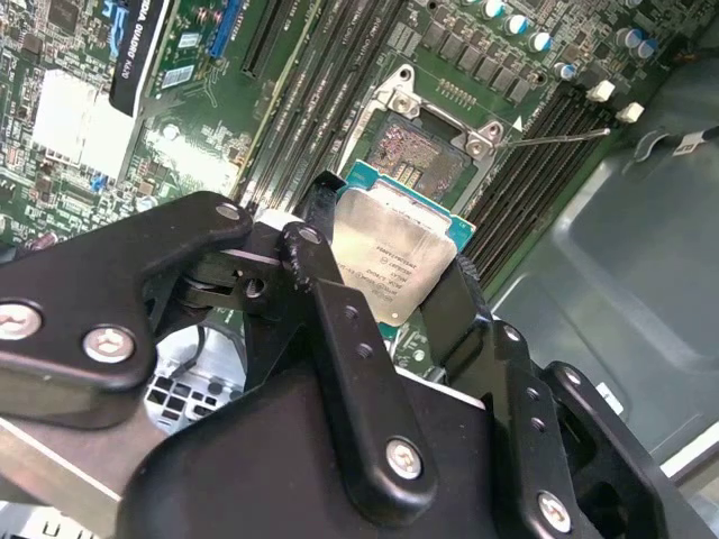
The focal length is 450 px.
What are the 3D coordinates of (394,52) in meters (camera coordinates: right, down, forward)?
(0.018, -0.106, 0.219)

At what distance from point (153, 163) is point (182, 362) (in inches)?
5.85

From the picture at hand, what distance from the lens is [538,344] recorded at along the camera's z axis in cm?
23.3

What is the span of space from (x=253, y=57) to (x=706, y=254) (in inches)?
8.53

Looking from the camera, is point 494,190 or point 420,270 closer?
point 420,270

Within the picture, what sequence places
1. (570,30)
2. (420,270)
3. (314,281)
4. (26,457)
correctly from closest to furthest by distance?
(26,457), (314,281), (420,270), (570,30)

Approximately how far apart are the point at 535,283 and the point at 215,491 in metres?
0.236

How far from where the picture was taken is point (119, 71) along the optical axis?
156mm

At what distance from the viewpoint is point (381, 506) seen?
0.060 metres

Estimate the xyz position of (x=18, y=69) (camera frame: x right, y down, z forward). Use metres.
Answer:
(-0.168, -0.097, 0.217)

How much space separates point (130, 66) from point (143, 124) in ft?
0.269

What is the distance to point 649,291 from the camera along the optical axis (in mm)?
187

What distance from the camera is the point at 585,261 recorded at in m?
0.230

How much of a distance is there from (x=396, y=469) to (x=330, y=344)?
0.024 meters

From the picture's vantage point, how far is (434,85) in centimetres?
22.6

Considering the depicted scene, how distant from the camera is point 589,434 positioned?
0.344ft

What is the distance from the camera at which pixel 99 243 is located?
0.259 ft

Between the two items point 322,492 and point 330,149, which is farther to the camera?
point 330,149

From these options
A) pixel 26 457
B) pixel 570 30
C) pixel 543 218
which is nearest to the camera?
pixel 26 457

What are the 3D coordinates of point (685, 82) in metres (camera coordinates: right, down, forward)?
(0.162, -0.091, 0.217)

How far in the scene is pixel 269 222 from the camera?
124 mm

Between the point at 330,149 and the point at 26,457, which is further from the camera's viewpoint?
the point at 330,149

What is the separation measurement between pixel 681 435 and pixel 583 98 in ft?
0.536
